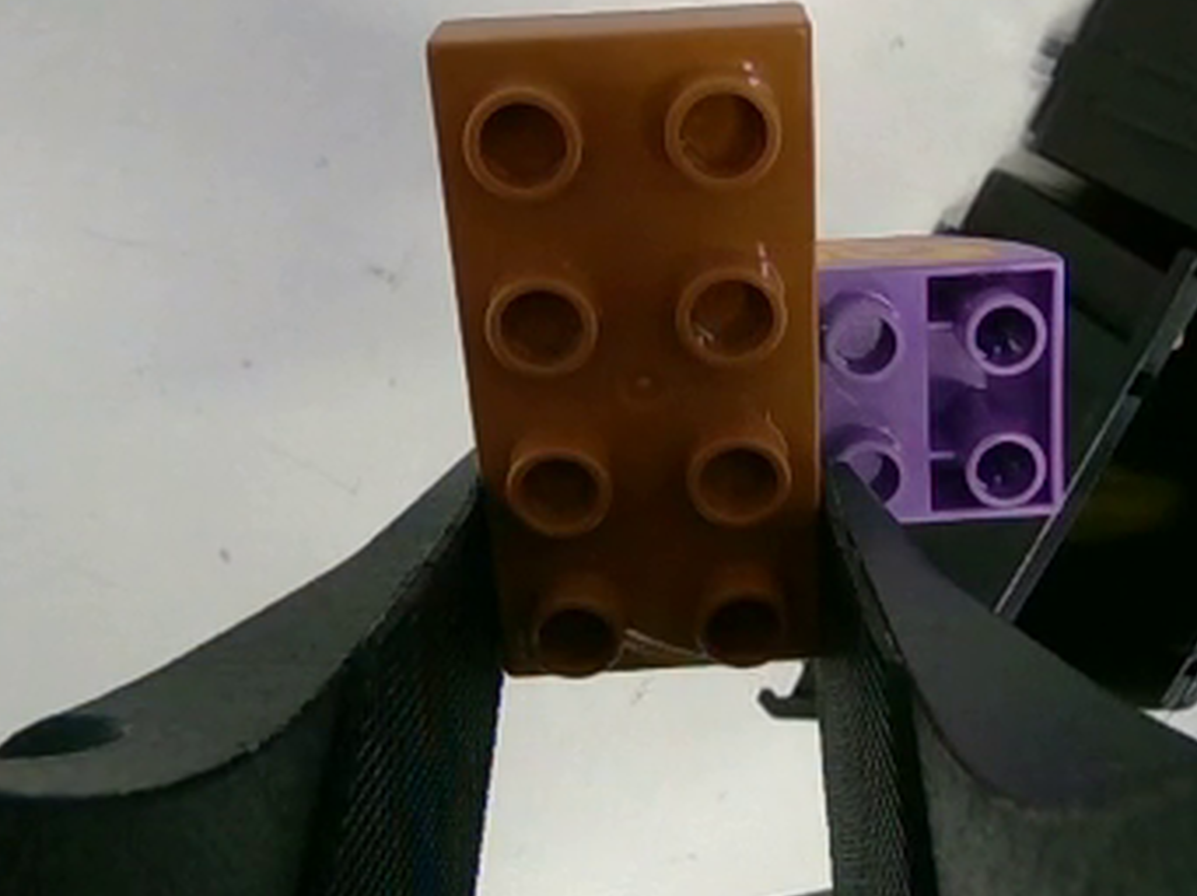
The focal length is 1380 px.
**width check, the orange brick at (624, 152) vs 0.06 m: is it wider
Answer yes or no.**
No

**Which object has the greater depth, the orange brick at (624, 152) or the small purple lego at (943, 327)?**
The small purple lego

